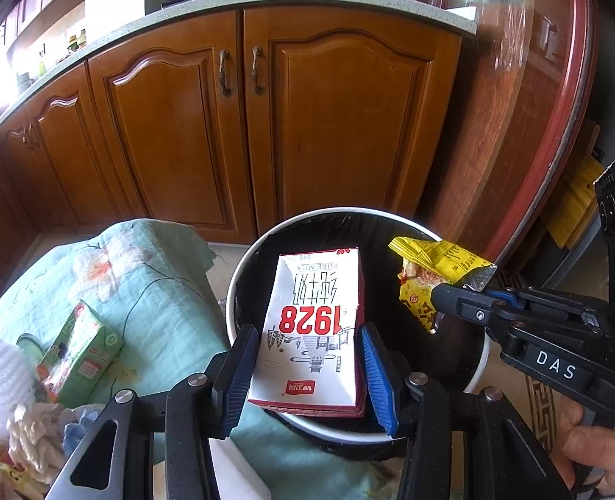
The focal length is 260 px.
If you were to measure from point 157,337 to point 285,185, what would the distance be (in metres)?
0.547

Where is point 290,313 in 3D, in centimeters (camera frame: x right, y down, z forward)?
(-0.8, 2.9, 11.8)

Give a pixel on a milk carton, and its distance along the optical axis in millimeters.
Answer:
(314, 328), 109 millimeters

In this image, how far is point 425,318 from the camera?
0.153 meters

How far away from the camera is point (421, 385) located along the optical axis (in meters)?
0.068

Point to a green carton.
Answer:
(81, 354)

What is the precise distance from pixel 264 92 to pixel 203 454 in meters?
0.584

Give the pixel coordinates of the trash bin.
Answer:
[236, 286]

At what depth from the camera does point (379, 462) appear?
11.3 cm

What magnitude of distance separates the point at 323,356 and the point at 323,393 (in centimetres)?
1.6

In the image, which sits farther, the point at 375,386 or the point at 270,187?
the point at 270,187

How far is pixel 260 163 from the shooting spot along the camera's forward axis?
0.607 metres

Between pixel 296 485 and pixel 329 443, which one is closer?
pixel 296 485

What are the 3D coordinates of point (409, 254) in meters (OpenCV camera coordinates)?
(0.062, 0.002, 0.150)

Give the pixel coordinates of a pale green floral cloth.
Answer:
(151,294)

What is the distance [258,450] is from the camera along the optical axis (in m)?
0.109

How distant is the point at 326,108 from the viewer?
1.648ft

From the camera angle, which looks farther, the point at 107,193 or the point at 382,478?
the point at 107,193

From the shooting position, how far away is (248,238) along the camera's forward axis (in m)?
0.790

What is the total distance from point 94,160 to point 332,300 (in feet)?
2.832

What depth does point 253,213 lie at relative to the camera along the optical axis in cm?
72.0
